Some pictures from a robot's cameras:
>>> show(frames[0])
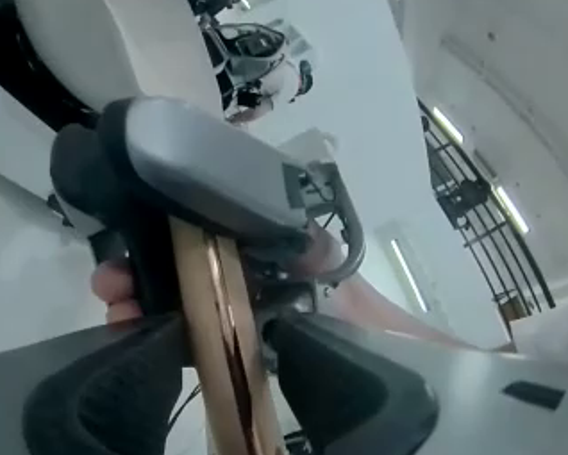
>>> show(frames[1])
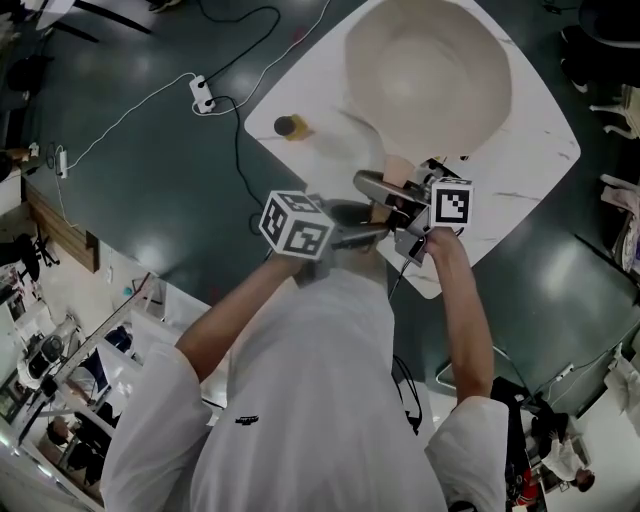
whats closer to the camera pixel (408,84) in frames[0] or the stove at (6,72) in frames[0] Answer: stove at (6,72) in frames[0]
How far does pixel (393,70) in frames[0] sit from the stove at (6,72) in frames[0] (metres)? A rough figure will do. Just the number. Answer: 3.2
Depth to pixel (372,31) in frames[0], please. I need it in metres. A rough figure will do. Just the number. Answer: 2.8
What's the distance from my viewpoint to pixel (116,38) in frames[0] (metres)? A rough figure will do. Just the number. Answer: 0.1
